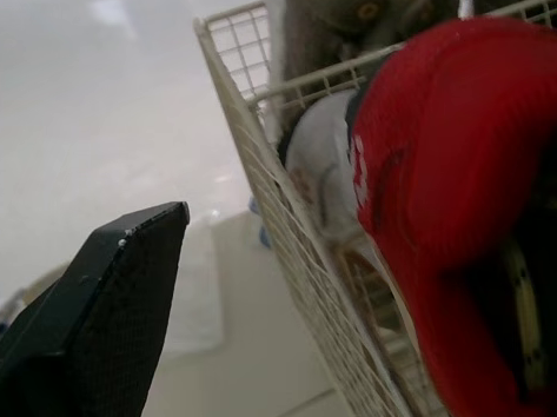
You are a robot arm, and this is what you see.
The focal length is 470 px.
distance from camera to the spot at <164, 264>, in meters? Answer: 0.089
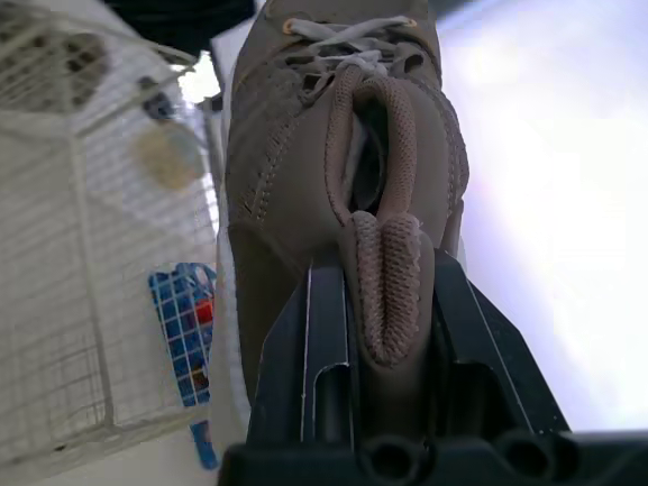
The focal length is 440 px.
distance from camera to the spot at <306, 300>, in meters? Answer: 0.071
